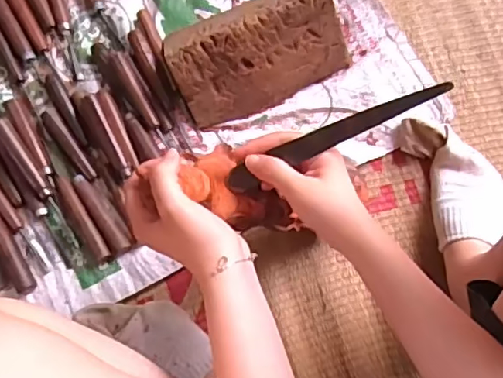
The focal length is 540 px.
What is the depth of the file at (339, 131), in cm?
43.9
